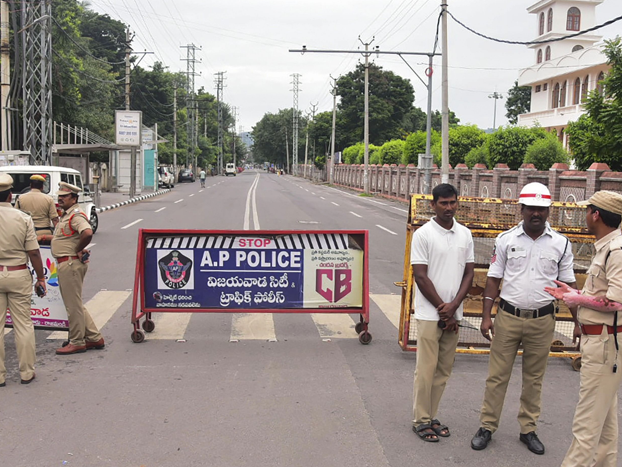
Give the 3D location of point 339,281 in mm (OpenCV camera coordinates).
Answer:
(334, 575, 7906)

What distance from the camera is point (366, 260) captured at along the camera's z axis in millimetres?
7796

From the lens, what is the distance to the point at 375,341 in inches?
310

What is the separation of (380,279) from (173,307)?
5.23 meters

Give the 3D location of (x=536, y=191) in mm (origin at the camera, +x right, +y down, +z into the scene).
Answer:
(1528, -283, 4491)

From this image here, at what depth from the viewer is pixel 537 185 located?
182 inches

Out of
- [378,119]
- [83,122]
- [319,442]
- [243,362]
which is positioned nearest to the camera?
[319,442]

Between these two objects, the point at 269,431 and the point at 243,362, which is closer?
the point at 269,431

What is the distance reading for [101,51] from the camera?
6497 centimetres

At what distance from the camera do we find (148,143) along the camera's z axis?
151ft

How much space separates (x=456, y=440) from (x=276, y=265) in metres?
3.46

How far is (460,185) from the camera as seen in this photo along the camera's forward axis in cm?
3217

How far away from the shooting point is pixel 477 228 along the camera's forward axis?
24.3ft

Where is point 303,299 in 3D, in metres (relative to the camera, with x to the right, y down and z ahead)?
(-0.09, 0.79, 7.90)

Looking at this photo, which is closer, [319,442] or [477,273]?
[319,442]

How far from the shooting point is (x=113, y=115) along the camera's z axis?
57103mm

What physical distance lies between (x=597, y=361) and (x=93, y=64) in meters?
48.6

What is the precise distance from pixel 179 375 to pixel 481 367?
3124 millimetres

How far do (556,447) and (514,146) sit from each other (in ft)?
84.8

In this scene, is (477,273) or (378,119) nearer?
(477,273)

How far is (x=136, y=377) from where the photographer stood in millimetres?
6265

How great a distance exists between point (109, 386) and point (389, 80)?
246ft

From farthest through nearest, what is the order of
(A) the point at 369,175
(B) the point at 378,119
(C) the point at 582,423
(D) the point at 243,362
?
(B) the point at 378,119
(A) the point at 369,175
(D) the point at 243,362
(C) the point at 582,423
